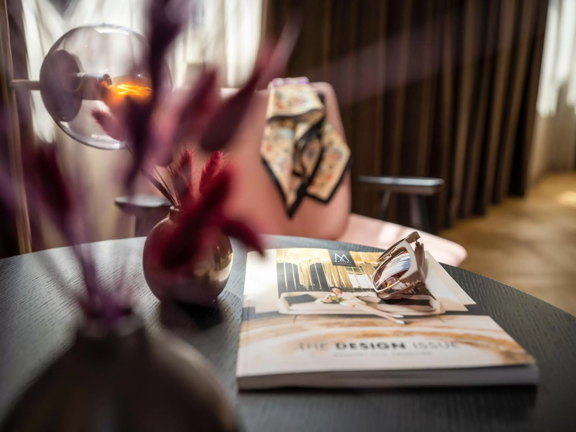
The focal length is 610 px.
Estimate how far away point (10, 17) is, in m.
1.078
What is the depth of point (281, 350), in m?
0.536
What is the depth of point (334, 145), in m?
1.366
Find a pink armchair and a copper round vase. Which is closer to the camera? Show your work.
Pink armchair: pixel (313, 212), depth ≈ 135.4 cm
Copper round vase: pixel (189, 275), depth ≈ 59.2 cm
Comparison: 59.2 < 135.4
Closer to the camera: copper round vase
